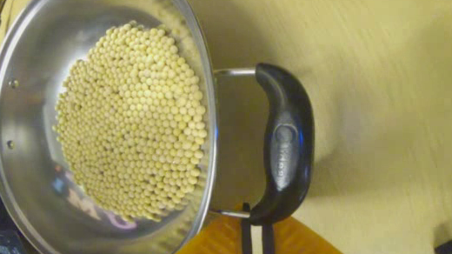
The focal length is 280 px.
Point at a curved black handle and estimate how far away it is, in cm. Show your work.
Location: (294, 142)
Edge pixels: (265, 144), (313, 146)
Apparent size = √((313 - 265)² + (146 - 144)²) = 48 px
True size ≈ 1.9 cm
Depth = focal length · true size / apparent size = 280 · 1.9 / 48 = 11.1 cm
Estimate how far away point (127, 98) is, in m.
0.231
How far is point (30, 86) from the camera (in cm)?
23.6
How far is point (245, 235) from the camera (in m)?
0.106
